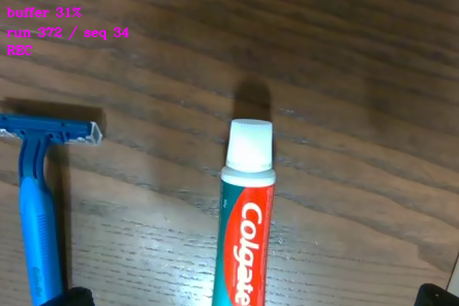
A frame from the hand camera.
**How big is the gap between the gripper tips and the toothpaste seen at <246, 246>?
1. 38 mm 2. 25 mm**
1

